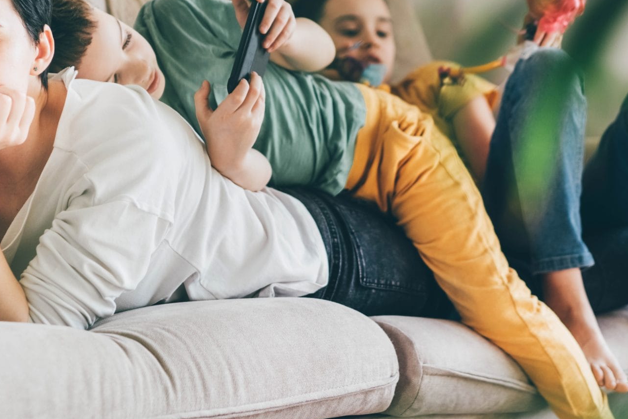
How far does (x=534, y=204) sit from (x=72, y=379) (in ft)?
2.03

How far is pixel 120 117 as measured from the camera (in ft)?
3.71

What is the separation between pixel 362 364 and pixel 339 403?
0.18 feet

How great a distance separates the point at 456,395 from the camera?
124cm

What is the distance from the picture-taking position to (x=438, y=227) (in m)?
1.36

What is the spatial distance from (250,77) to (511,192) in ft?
1.55

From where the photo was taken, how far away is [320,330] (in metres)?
1.13

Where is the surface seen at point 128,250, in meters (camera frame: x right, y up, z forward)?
(-0.22, -0.05, 1.07)

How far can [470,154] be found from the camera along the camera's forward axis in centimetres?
166

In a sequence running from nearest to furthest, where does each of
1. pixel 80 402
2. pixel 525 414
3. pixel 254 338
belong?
pixel 80 402 < pixel 254 338 < pixel 525 414

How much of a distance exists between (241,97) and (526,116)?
36 centimetres

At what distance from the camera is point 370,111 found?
149 cm

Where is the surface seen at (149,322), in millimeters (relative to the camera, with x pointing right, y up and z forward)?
(-192, -132, 1059)

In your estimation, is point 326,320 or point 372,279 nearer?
point 326,320

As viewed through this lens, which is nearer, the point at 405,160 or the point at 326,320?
the point at 326,320

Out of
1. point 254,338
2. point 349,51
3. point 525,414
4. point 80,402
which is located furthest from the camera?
point 349,51

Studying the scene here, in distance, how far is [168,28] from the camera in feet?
4.62

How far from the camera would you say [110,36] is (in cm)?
136

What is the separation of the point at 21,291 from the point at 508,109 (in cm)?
75

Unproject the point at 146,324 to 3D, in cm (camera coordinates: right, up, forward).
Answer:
(-19, -13, 105)

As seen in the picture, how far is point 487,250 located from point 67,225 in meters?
0.59

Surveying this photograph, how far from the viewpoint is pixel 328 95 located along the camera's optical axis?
4.74 ft

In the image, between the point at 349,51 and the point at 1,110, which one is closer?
the point at 1,110
